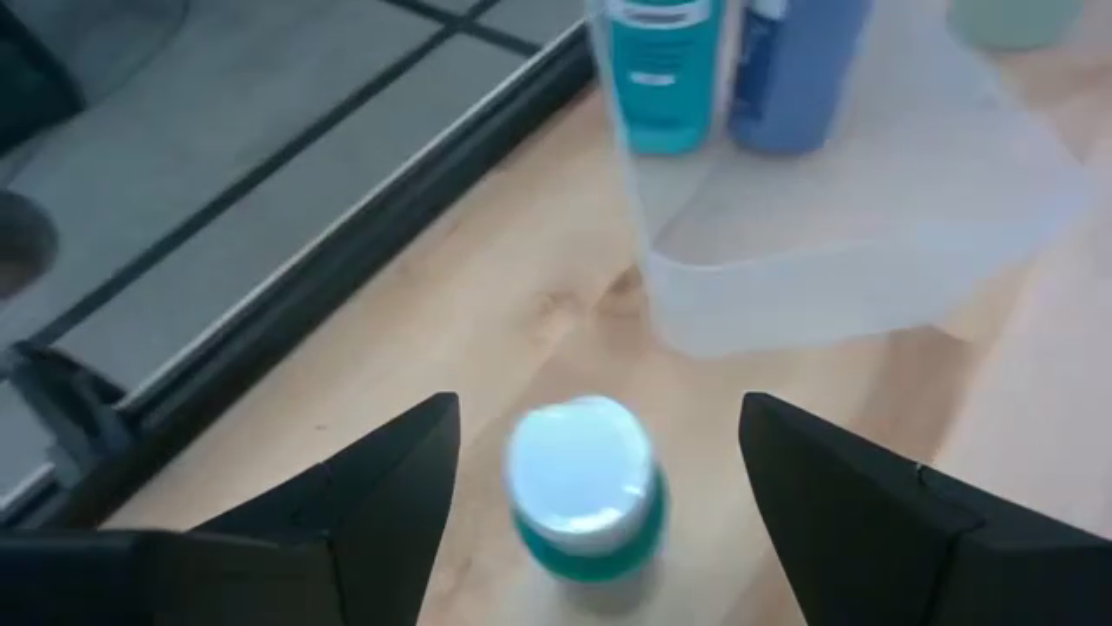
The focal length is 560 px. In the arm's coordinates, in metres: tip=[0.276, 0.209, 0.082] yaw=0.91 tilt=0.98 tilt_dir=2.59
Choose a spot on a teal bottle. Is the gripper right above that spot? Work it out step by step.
Teal bottle: at (584, 492)
Where the gripper would land: (622, 465)
Error right in the image: about -0.009 m
Error up in the image: about -0.006 m
Image right, in the arm's axes = (cos(yaw), sin(yaw)) = (cos(0.91), sin(0.91)) = (0.614, 0.790)
Image up, in the arm's axes = (-sin(yaw), cos(yaw)) = (-0.790, 0.614)
Move = error right * image right + error up * image up = -0.009 * (0.614, 0.790) + (-0.006) * (-0.790, 0.614) = (-0.001, -0.011) m
Target = tip + move = (0.276, 0.209) + (-0.001, -0.011) = (0.275, 0.198) m
Distance to move = sqrt((-0.001)^2 + (-0.011)^2) = 0.011 m
Lined up (within 0.02 m)? 0.011 < 0.02, so yes
